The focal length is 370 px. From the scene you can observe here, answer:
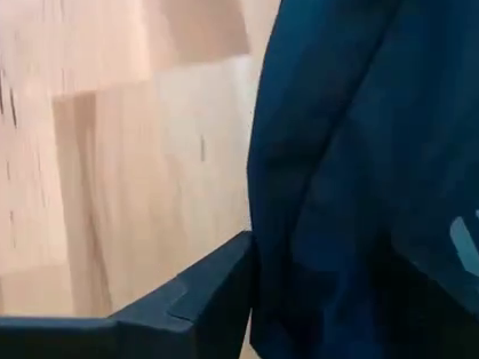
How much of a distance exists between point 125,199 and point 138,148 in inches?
0.88

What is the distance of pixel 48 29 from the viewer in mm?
178

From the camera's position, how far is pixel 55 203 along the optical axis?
0.16m

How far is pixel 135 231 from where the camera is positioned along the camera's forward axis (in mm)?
156

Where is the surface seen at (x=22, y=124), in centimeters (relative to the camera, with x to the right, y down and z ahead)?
(-9.1, -2.3, 16.9)

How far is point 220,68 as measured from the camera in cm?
16.8

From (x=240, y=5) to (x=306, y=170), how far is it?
3.97 inches

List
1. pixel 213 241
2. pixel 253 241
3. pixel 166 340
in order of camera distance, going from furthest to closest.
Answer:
1. pixel 213 241
2. pixel 253 241
3. pixel 166 340

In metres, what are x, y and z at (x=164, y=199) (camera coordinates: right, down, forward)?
(-0.030, 0.008, 0.157)

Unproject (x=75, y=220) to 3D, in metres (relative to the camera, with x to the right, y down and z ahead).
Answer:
(-0.066, 0.017, 0.159)

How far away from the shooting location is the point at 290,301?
109 millimetres

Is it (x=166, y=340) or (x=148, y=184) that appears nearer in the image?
(x=166, y=340)

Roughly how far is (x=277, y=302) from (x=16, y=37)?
16.3cm

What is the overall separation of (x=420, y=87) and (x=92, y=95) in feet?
0.44

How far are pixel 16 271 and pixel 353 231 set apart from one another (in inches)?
5.27

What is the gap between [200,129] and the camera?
0.16 meters

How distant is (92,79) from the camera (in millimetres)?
171

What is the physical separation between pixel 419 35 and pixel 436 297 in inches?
3.31

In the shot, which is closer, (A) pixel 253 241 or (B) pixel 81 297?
(A) pixel 253 241

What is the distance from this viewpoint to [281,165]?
11.3 cm

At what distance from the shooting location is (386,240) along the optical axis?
0.10 m

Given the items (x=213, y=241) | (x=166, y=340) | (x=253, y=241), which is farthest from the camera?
(x=213, y=241)
